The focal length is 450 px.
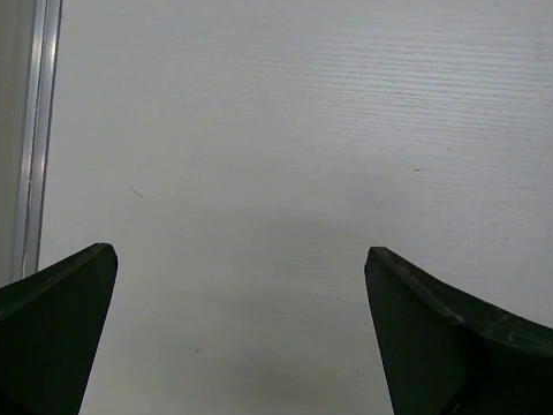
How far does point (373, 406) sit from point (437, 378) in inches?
10.62

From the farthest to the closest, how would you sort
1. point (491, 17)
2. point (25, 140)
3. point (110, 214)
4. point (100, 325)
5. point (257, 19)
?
point (25, 140) → point (110, 214) → point (257, 19) → point (491, 17) → point (100, 325)

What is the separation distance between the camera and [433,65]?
1.057 ft

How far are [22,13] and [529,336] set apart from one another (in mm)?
469

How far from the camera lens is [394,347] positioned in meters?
0.121

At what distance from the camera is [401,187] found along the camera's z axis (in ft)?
1.077

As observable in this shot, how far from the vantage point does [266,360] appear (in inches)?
13.77

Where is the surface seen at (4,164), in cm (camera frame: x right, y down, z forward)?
(-25.1, -4.0, 40.2)

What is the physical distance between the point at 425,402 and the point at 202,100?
30.0 cm

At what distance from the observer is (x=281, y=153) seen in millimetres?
344

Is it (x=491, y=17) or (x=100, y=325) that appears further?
(x=491, y=17)

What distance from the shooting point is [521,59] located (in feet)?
1.022

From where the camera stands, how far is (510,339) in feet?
0.245

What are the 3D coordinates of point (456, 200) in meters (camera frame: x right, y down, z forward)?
(0.126, -0.005, 0.322)

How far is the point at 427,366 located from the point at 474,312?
16 mm

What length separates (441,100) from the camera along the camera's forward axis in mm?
322

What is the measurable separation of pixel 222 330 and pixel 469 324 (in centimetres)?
29.3

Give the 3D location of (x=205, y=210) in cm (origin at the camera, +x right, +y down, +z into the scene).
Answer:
(-5.6, 0.2, 35.6)

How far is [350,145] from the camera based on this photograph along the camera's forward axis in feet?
1.096

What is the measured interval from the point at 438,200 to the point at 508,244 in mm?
55

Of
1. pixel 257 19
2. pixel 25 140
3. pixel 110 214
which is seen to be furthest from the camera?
pixel 25 140

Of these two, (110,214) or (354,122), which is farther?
(110,214)

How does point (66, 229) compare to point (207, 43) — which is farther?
point (66, 229)
